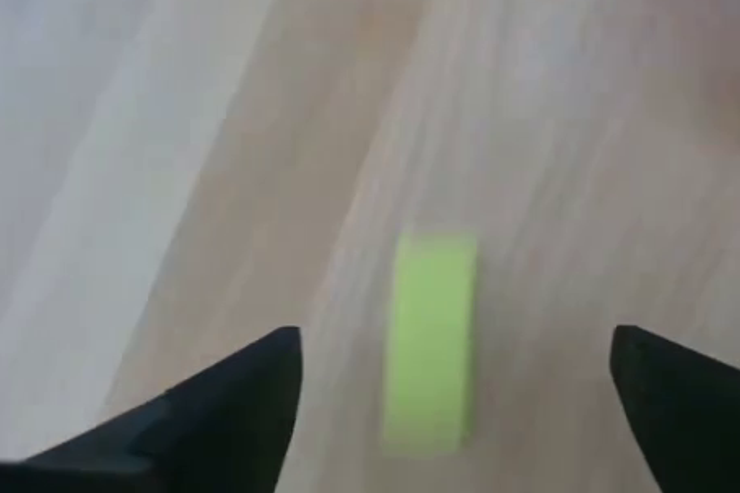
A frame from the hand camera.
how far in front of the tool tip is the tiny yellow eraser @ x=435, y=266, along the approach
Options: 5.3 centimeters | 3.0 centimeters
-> 3.0 centimeters
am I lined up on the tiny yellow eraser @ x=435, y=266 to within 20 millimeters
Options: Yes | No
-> Yes
